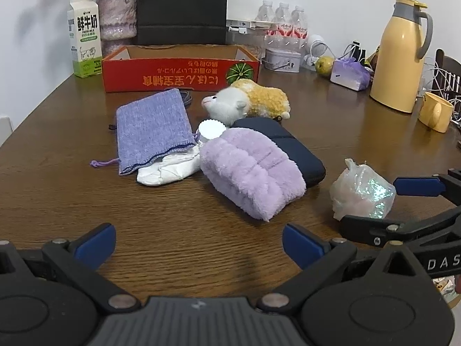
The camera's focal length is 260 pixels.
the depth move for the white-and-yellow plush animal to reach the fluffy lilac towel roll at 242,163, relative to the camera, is closer
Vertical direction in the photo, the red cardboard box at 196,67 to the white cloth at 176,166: down.
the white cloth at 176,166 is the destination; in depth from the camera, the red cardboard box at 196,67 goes closer
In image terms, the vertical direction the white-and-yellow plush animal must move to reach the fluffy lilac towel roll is down.
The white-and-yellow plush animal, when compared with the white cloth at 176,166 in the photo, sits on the right.
